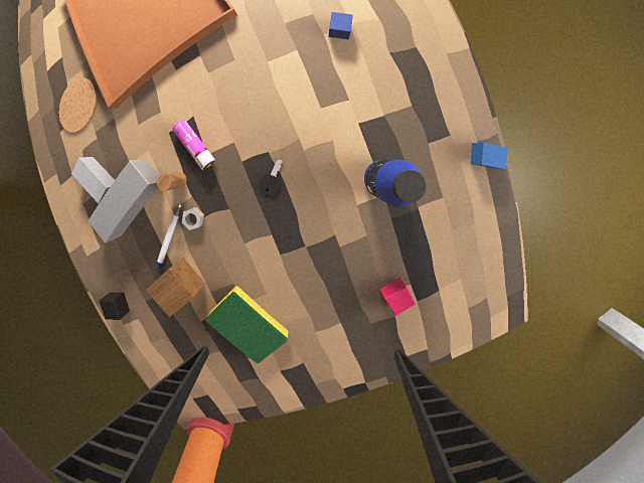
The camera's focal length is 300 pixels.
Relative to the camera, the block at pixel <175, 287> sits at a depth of 35.2 cm.
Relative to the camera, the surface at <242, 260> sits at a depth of 39.5 cm.
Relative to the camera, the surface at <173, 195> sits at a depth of 36.8 cm.
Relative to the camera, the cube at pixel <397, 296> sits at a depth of 38.1 cm.
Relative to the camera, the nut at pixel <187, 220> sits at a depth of 37.1 cm.
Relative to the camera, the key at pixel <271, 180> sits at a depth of 36.5 cm.
